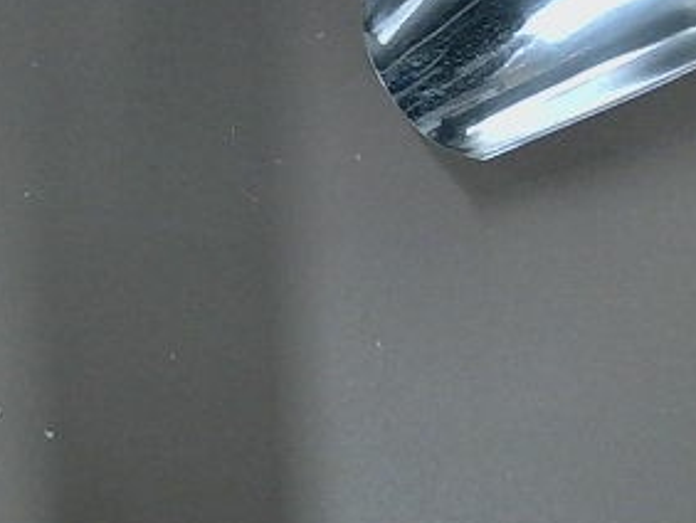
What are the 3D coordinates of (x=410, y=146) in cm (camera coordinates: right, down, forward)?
(2.1, -3.8, 37.9)

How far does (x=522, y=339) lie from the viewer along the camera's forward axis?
38.1 centimetres

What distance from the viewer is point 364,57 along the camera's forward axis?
0.377m

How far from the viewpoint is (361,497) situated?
389 mm

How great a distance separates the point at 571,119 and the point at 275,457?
0.150 metres

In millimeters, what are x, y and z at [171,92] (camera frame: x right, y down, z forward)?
(-60, -57, 384)

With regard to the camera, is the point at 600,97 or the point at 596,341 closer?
the point at 600,97

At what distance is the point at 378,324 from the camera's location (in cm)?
38.4

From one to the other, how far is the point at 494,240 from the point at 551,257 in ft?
0.064

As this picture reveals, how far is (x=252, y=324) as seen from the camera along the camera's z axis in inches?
15.28

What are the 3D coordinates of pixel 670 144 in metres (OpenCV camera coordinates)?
(0.105, -0.038, 0.371)

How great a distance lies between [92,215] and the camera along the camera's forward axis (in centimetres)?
39.0

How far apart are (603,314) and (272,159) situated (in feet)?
0.398

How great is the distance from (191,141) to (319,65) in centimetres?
5.1

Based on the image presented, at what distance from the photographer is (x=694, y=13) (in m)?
0.340

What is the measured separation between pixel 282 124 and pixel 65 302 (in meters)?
0.097

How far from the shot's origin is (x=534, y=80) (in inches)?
13.81

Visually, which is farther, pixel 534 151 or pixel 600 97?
pixel 534 151

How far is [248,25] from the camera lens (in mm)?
381

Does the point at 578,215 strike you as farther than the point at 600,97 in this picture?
Yes

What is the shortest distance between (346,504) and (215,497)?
0.147 feet
